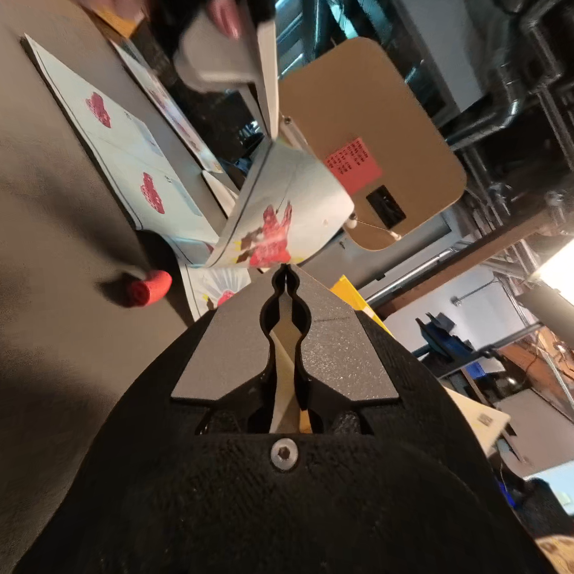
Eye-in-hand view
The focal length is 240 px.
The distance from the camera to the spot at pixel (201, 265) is 0.210 metres.
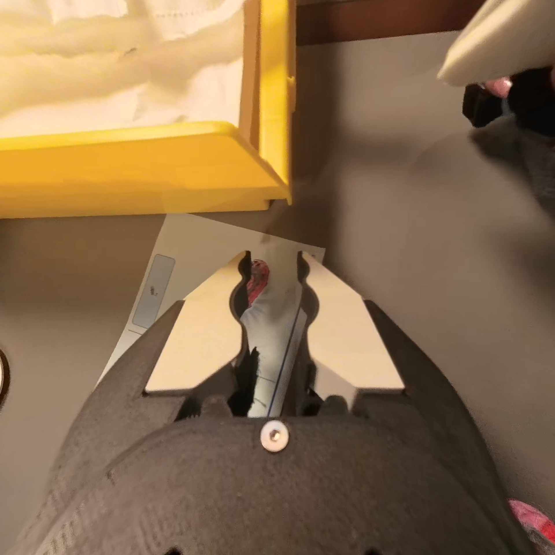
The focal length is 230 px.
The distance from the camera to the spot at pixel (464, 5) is 0.170 metres.
